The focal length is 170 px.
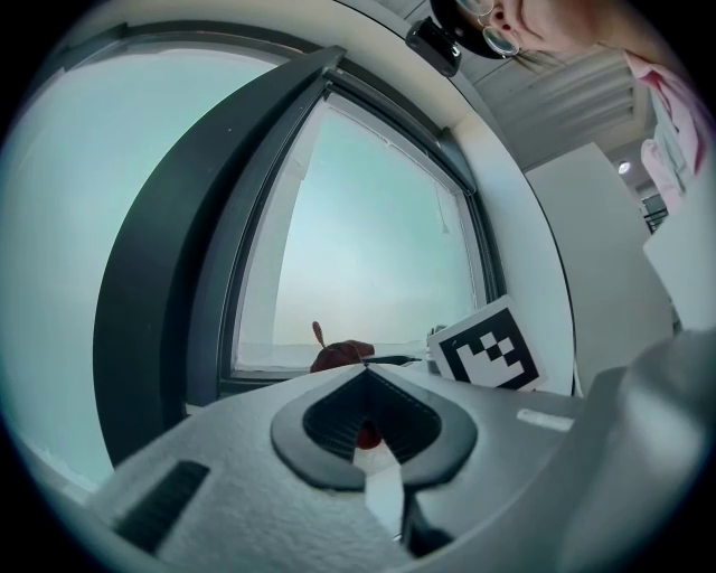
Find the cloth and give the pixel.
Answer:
[339,356]

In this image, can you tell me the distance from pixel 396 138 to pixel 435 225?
35.3 cm

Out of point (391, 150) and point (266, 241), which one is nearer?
point (266, 241)

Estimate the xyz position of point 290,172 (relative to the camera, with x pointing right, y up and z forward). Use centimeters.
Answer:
(-15.0, 23.6, 30.3)

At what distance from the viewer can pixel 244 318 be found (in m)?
0.21

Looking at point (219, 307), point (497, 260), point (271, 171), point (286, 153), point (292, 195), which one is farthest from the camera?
point (497, 260)

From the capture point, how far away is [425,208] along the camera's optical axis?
1.934ft

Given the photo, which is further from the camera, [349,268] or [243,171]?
[349,268]

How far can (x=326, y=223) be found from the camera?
0.33 metres

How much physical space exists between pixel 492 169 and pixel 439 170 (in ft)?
1.48

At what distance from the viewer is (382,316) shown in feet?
1.11

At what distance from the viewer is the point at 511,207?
0.61 meters

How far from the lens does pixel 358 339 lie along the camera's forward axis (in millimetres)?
297

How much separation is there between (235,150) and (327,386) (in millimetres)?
258

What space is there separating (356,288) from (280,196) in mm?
229

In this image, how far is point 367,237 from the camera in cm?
37.7

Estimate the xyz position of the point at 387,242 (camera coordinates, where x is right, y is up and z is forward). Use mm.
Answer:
(64, 106, 411)

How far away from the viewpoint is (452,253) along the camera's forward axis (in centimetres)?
61.6
